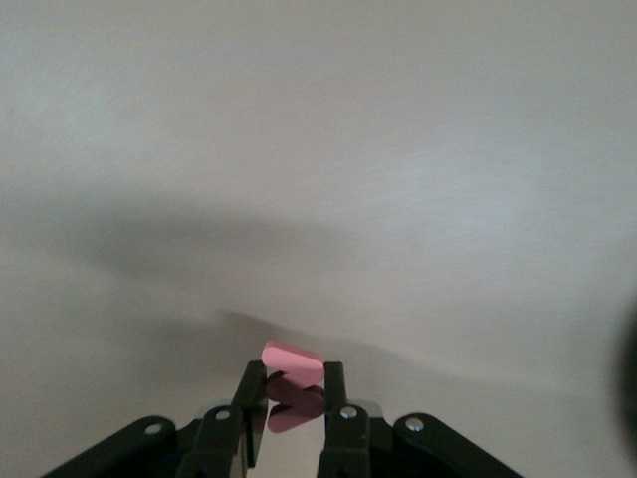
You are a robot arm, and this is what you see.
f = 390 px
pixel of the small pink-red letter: (x=292, y=357)
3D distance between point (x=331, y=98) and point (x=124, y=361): 0.182 metres.
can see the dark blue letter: No.
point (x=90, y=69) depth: 0.200 metres.
